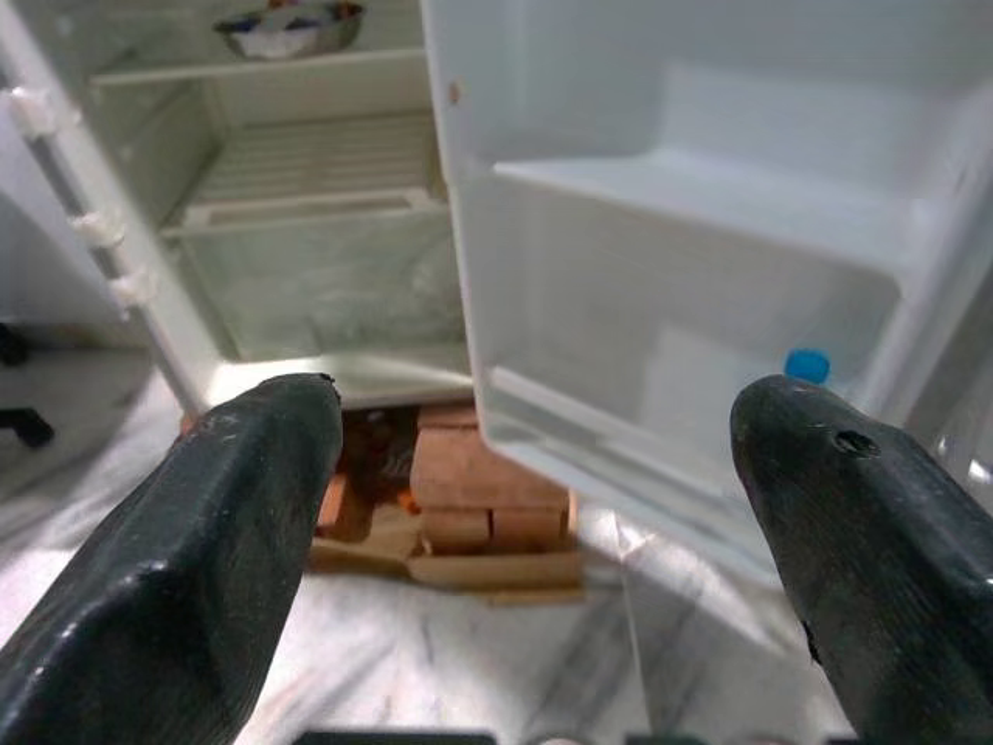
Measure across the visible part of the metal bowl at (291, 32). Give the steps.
True size ~ 12.8 cm
Endpoints: (225, 40), (361, 25)
Size in pixels = sqrt((361 - 225)**2 + (40 - 25)**2) = 137 px
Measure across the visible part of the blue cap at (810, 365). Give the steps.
True size ~ 2.9 cm
Endpoints: (787, 358), (828, 370)
Size in pixels = sqrt((828 - 787)**2 + (370 - 358)**2) = 43 px
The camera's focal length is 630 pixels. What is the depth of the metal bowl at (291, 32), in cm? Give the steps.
Depth = focal length * true size / size in pixels = 630 * 12.8 / 137 = 58.9 cm
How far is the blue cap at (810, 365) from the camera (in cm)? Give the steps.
Depth = focal length * true size / size in pixels = 630 * 2.9 / 43 = 42.5 cm
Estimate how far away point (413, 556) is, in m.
0.903
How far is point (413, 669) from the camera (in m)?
0.824
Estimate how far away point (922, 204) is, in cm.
35.3
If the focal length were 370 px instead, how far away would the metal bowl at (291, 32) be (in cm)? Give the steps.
Depth = focal length * true size / size in pixels = 370 * 12.8 / 137 = 34.6 cm
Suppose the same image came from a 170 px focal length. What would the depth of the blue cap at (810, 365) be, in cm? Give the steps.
Depth = focal length * true size / size in pixels = 170 * 2.9 / 43 = 11.5 cm
